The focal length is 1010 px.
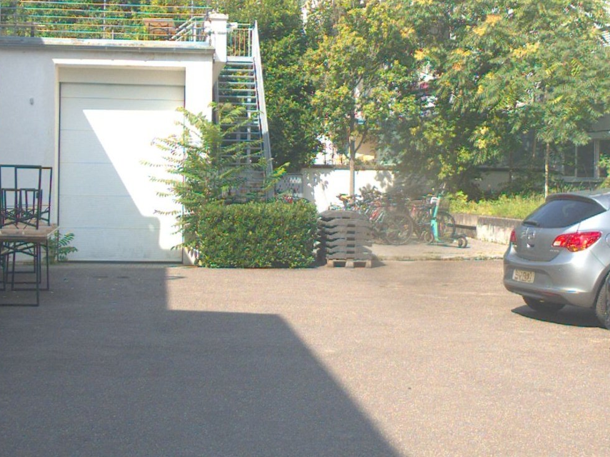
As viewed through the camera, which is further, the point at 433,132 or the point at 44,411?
the point at 433,132

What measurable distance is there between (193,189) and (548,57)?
35.2 ft

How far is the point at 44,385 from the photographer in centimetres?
727

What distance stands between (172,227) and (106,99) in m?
2.74

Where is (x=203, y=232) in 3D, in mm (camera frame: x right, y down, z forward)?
(-1801, 73, 17818)

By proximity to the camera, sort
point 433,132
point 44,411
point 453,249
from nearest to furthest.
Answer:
point 44,411 → point 453,249 → point 433,132

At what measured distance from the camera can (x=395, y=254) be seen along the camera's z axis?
20010mm

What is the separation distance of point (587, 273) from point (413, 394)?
4.12 metres

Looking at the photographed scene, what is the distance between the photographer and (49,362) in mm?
8171

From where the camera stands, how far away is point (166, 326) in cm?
1019

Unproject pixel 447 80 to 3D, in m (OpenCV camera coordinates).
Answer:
(3.71, -3.67, 26.26)

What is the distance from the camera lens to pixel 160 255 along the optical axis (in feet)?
65.8

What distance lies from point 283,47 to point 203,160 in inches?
516

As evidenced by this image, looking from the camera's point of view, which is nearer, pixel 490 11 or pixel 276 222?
pixel 276 222

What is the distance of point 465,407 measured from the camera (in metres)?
6.97

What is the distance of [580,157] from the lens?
32648 millimetres

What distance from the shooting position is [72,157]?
19733 mm

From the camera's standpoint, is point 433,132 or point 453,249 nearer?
point 453,249

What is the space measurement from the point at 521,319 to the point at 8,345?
5.65 metres

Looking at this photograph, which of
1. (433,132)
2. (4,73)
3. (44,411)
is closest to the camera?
(44,411)

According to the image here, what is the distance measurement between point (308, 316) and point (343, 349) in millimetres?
2212

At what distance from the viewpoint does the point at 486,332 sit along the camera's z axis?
33.9ft

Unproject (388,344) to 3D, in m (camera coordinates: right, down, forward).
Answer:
(0.78, 1.03, 9.56)
